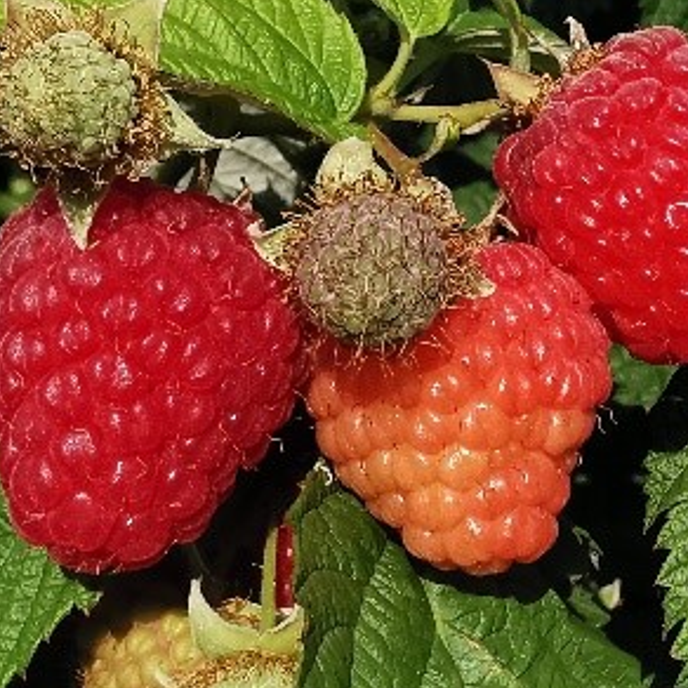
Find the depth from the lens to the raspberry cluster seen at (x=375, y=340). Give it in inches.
about 5.8 in
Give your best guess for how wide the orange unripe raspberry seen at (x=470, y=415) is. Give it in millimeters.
about 20 mm
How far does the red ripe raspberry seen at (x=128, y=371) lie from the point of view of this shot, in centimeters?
about 14.8 cm
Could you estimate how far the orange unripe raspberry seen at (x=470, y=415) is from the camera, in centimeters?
about 15.2 cm
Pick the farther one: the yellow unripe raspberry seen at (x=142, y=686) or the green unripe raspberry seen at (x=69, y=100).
the yellow unripe raspberry
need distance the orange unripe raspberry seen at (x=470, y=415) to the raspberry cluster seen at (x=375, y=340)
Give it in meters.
about 0.009 m
